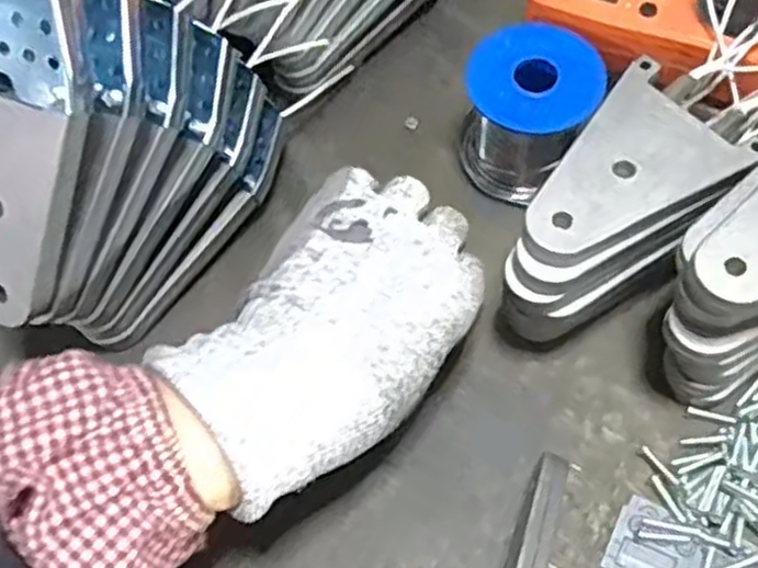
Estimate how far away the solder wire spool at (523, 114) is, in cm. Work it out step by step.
Edges: (524, 22), (524, 207)
Physical size ~ 9.2 cm
Apparent size = 207 - 22 = 185 px
Focal length ~ 810 px
Depth = focal length * physical size / apparent size = 810 * 9.2 / 185 = 40.3 cm
